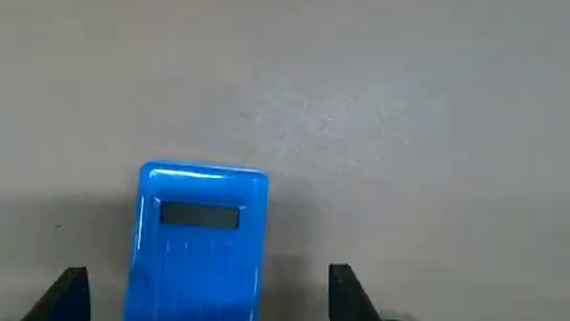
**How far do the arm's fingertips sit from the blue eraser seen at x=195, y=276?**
0.8 centimeters

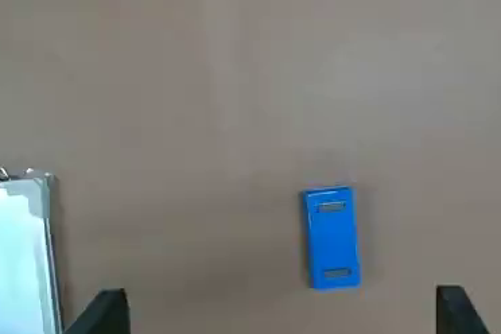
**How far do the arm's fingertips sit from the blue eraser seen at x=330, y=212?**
41.7 centimeters

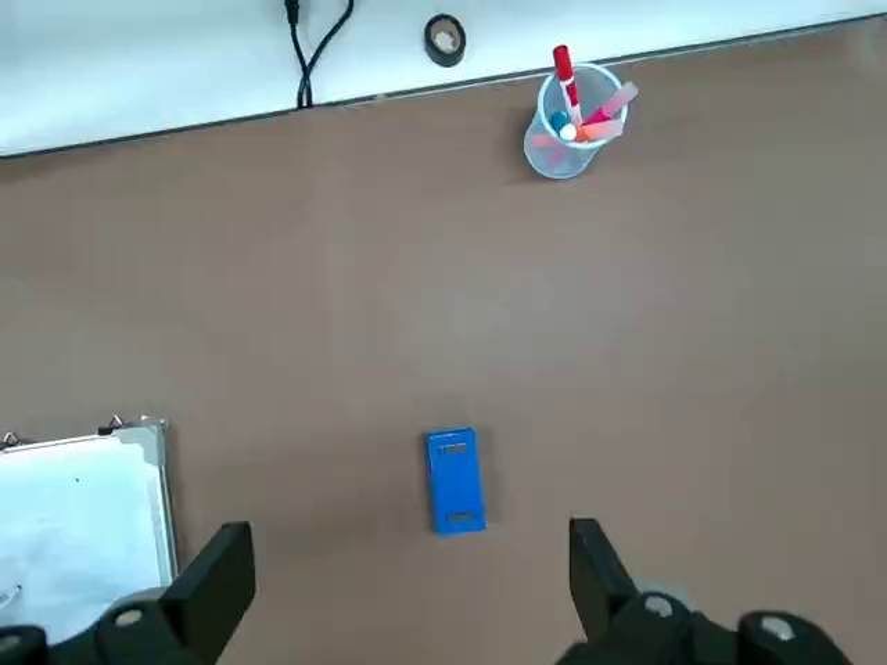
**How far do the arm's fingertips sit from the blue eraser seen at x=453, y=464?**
42.2 centimeters

